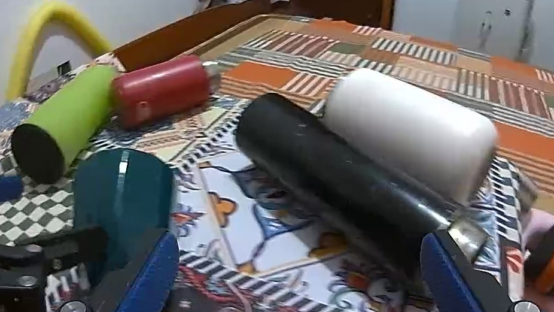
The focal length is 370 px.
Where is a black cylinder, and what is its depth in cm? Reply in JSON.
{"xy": [369, 199], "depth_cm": 21.6}
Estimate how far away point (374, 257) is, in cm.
21.9
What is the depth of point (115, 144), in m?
0.35
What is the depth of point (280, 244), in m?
0.25
